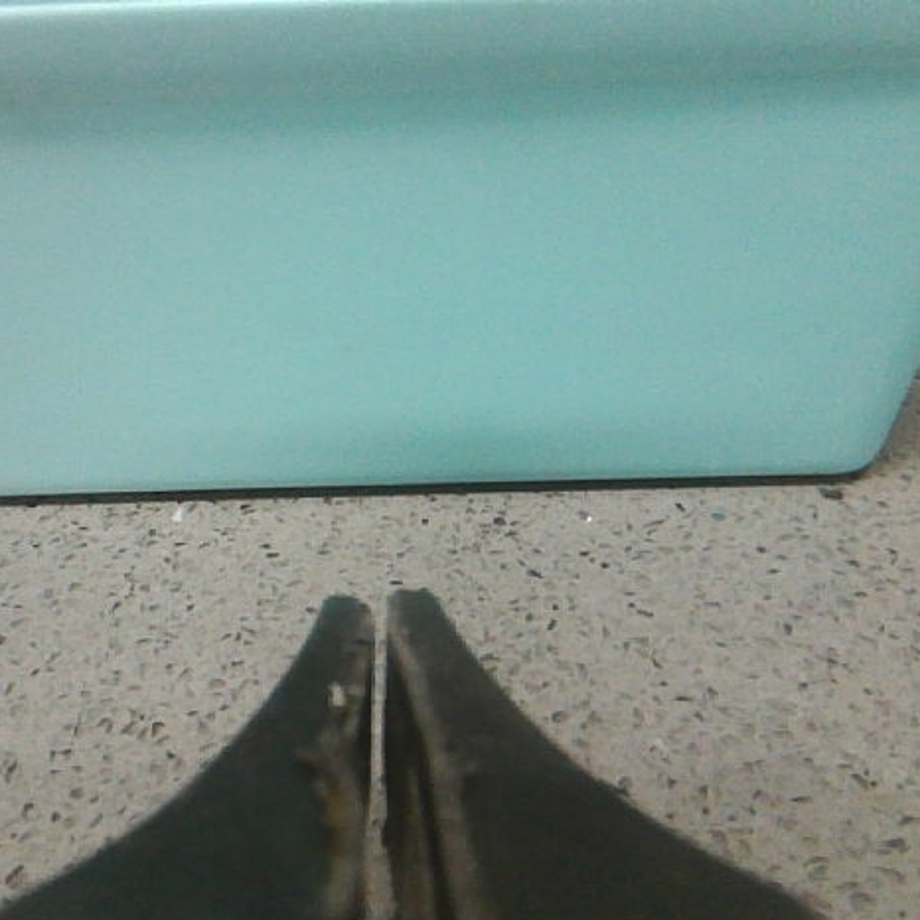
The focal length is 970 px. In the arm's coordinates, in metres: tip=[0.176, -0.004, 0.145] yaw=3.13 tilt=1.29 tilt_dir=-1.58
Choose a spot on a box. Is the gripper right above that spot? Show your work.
Box: at (372, 259)
Going straight down, the gripper lands at: (362, 909)
Gap right in the image: about 0.001 m
Gap up in the image: about 0.089 m
Image right, in the arm's axes = (cos(yaw), sin(yaw)) = (cos(3.13), sin(3.13)) = (-1.000, 0.012)
Image up, in the arm's axes = (-sin(yaw), cos(yaw)) = (-0.012, -1.000)
Move = gap right * image right + gap up * image up = 0.001 * (-1.000, 0.012) + 0.089 * (-0.012, -1.000) = (-0.002, -0.089) m
Goal = tip + move = (0.176, -0.004) + (-0.002, -0.089) = (0.174, -0.093) m
Length of the move = sqrt((-0.002)^2 + (-0.089)^2) = 0.089 m
Lined up (within 0.02 m)? 0.089 >= 0.02, so no
